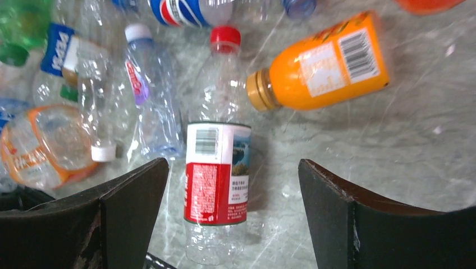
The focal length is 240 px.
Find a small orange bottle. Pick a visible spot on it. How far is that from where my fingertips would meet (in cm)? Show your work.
Where the fingertips would meet: pixel (232, 164), depth ≈ 14.9 cm
Small orange bottle: pixel (329, 69), depth ≈ 18.2 cm
Forward = object depth - fingertip depth = 18.2 - 14.9 = 3.3 cm
Right of the fingertips ≈ 7.1 cm
Down from the fingertips ≈ -6.7 cm
Straight-line distance = √(forward² + right² + down²) = √(3.3² + 7.1² + (-6.7)²) = 10.3 cm
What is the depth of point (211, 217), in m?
0.208
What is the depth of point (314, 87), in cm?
19.2
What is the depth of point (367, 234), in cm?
6.7
